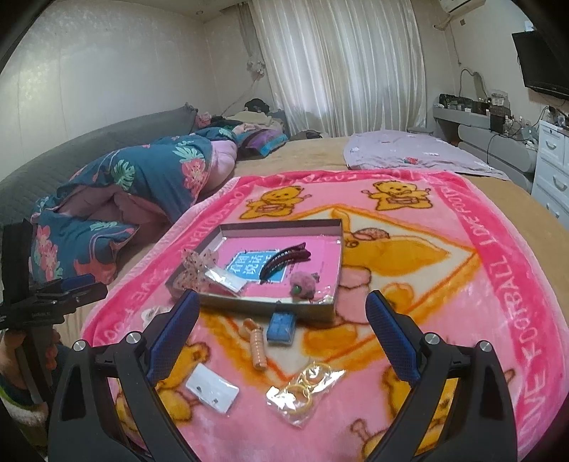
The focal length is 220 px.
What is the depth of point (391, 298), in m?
0.29
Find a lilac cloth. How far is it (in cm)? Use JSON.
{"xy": [443, 157], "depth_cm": 75.3}
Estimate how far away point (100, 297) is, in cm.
15.9
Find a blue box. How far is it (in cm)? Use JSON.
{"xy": [281, 328], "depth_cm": 26.1}
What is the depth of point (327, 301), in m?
0.31
